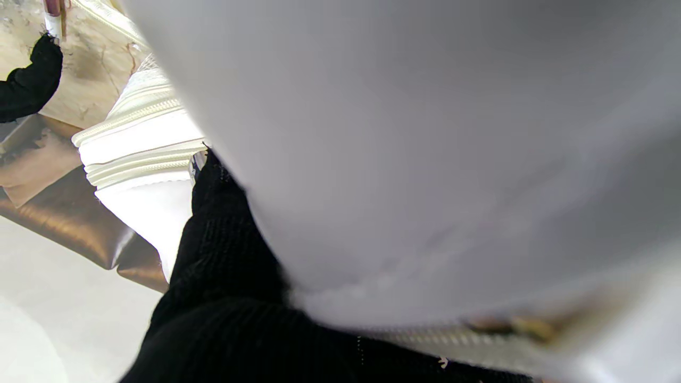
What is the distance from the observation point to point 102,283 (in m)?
0.461

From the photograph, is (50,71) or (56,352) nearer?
(50,71)

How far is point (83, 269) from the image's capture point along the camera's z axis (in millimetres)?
474

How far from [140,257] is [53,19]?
0.336 metres

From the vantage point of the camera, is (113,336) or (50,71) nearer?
(50,71)

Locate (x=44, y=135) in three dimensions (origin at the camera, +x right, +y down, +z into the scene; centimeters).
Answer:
(-62.8, -14.3, 62.4)

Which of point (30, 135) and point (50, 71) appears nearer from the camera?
point (50, 71)

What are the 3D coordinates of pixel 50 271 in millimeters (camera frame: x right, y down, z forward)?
(-470, 116, 475)

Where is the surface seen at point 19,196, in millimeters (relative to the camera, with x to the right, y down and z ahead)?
(-606, -11, 552)

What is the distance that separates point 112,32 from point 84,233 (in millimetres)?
383

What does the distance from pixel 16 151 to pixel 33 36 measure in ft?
1.319

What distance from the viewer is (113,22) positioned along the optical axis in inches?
10.59

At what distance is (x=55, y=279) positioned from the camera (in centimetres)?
46.8

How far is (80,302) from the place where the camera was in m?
0.448

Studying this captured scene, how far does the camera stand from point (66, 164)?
58.4cm

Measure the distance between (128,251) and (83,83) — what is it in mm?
268

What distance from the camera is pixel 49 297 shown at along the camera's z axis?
45.4cm

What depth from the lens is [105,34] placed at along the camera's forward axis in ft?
0.965

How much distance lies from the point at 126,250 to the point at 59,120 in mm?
416

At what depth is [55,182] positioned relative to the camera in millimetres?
563

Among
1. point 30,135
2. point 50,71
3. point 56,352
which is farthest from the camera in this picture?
point 30,135

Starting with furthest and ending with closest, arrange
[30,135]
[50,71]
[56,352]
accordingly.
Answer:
1. [30,135]
2. [56,352]
3. [50,71]

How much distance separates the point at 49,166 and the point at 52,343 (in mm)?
363
